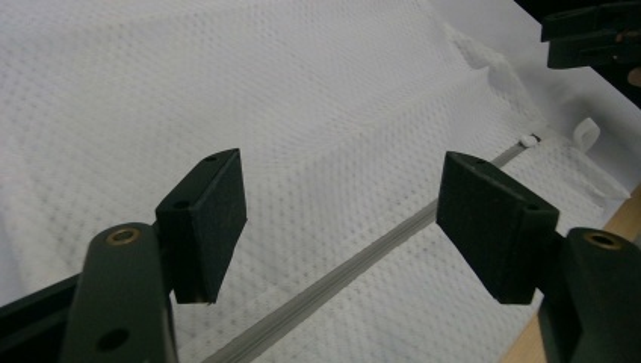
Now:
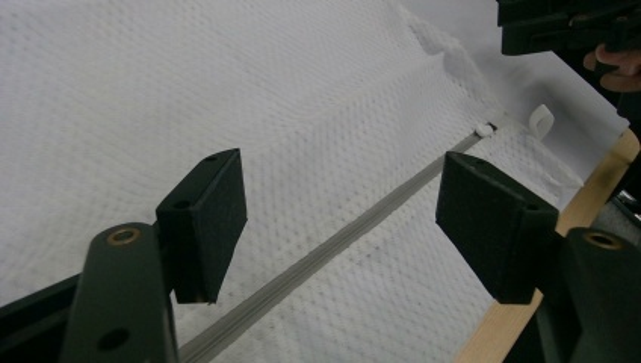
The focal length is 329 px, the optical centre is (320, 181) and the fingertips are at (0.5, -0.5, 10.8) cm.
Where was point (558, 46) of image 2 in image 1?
[606, 60]
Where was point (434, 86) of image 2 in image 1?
[480, 99]
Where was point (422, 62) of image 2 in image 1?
[468, 76]
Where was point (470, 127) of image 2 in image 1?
[515, 138]
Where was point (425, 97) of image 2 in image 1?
[472, 108]
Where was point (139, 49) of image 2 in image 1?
[216, 56]
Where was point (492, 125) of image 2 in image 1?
[536, 137]
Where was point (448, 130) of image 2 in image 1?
[493, 140]
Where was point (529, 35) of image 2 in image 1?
[577, 50]
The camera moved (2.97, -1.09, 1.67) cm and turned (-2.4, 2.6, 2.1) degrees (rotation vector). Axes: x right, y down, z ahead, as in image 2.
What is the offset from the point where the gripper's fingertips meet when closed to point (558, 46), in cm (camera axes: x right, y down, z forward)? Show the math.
Match in image 1: (606, 60)
Lens distortion: small
Corrected for the turn = (606, 60) rotated by (2.4, -2.6, -2.1) degrees = (581, 39)
Parallax in x = 581 - 558 = 23 px
Pixels from centre = 581 - 320 = 261 px
Depth = (focal length * move right - pixels from centre * move ahead) / parallax = (329 * 2.97 - 261 * 1.67) / 23 = (977.13 - 435.87) / 23 = 541.26 / 23 = 23.5 cm
Right of the camera ≈ 17.2 cm
Down from the camera ≈ -9.8 cm
Offset = (right, down, depth) - fingertips = (17.2, -9.8, 23.5) - (0.5, -0.5, 10.8) = (16.7, -9.3, 12.7) cm
Between the fingers? no
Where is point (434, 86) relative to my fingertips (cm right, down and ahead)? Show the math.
Match in image 1: (480, 99)
Lens distortion: small
Corrected for the turn = (480, 99) rotated by (2.4, -2.6, -2.1) degrees = (460, 81)
Parallax in x = 460 - 434 = 26 px
Pixels from centre = 460 - 320 = 140 px
Depth = (focal length * move right - pixels from centre * move ahead) / parallax = (329 * 2.97 - 140 * 1.67) / 26 = (977.13 - 233.8) / 26 = 743.33 / 26 = 28.6 cm
Right of the camera = (x - centre x) * depth / focal length = (434 - 320) * 28.6 / 329 = 9.9 cm
Down from the camera = (y - centre y) * depth / focal length = (86 - 181) * 28.6 / 329 = -8.3 cm
Offset = (right, down, depth) - fingertips = (9.9, -8.3, 28.6) - (0.5, -0.5, 10.8) = (9.4, -7.8, 17.8) cm
Between the fingers? no
